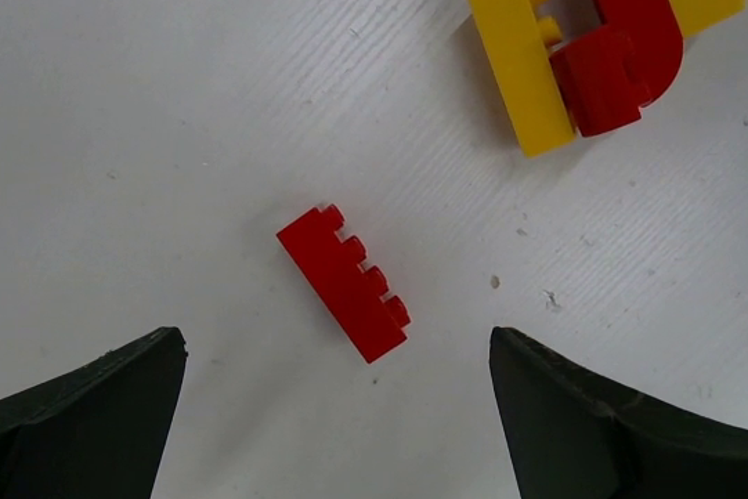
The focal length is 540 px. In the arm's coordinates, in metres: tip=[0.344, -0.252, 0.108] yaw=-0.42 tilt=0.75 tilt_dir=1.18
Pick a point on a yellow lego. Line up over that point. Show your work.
Yellow lego: at (517, 38)
Where the gripper would land: (342, 298)
Gap right in the image ≈ 0.063 m
Gap up in the image ≈ 0.095 m
Image right, in the arm's axes = (cos(yaw), sin(yaw)) = (cos(-0.42), sin(-0.42)) = (0.913, -0.408)
Image up, in the arm's axes = (-sin(yaw), cos(yaw)) = (0.408, 0.913)
Move = gap right × image right + gap up × image up = 0.063 × (0.913, -0.408) + 0.095 × (0.408, 0.913) = (0.096, 0.061) m
New position = tip + move = (0.344, -0.252) + (0.096, 0.061) = (0.440, -0.191) m
Length of the move = √(0.096² + 0.061²) = 0.114 m
Lined up to begin with (within 0.02 m)? 0.114 ≥ 0.02, so no
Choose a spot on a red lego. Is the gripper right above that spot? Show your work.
Red lego: at (351, 292)
Where the gripper would land: (342, 298)
Gap right in the image ≈ 0.003 m
Gap up in the image ≈ 0.003 m
Image right, in the arm's axes = (cos(yaw), sin(yaw)) = (cos(-0.42), sin(-0.42)) = (0.913, -0.408)
Image up, in the arm's axes = (-sin(yaw), cos(yaw)) = (0.408, 0.913)
Move = gap right × image right + gap up × image up = 0.003 × (0.913, -0.408) + 0.003 × (0.408, 0.913) = (0.004, 0.002) m
New position = tip + move = (0.344, -0.252) + (0.004, 0.002) = (0.348, -0.250) m
Length of the move = √(0.004² + 0.002²) = 0.004 m
Lined up (within 0.02 m)? 0.004 < 0.02, so yes
